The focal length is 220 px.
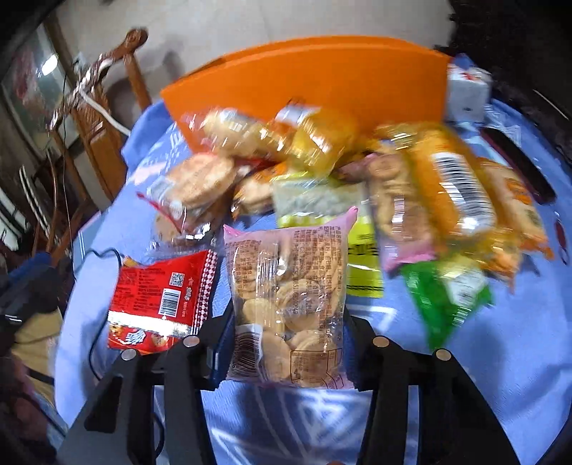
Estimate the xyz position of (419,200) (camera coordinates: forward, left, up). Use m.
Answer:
(0.129, -0.091, 0.029)

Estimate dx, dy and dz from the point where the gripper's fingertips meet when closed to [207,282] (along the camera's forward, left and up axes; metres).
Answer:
(0.028, 0.061, 0.007)

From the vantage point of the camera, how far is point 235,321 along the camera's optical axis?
10.3cm

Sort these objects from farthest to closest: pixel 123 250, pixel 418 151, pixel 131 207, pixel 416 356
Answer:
pixel 131 207 → pixel 123 250 → pixel 418 151 → pixel 416 356

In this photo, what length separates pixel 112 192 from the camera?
23.78 inches

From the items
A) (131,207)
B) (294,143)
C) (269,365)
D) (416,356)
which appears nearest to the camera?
(416,356)

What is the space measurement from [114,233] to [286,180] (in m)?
0.26

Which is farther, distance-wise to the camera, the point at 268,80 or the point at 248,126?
the point at 268,80

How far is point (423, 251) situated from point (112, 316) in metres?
0.25

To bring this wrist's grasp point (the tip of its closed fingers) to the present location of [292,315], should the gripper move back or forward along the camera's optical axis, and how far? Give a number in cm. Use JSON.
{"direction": "back", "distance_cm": 3.0}

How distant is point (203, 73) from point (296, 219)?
0.20 metres

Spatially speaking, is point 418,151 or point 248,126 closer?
point 418,151

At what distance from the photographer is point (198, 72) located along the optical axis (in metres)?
0.25

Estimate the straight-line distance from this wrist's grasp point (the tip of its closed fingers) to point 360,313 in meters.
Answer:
0.05

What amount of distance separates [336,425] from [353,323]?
66 mm

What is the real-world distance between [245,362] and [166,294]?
0.275 feet

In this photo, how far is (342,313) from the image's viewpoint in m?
0.10

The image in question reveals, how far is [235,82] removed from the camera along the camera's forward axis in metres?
0.18

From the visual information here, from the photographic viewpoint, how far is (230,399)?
0.11 metres

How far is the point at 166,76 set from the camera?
44.6cm

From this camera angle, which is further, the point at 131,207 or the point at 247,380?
the point at 131,207

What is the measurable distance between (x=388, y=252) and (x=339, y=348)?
71mm

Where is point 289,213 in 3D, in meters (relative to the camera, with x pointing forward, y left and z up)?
(0.157, -0.001, 0.022)

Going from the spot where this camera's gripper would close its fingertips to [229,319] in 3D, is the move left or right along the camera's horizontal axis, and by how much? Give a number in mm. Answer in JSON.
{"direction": "left", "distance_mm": 27}

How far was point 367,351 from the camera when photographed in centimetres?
7.3

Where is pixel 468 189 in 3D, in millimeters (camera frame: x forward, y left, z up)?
(92, -104, 31)

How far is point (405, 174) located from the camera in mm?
140
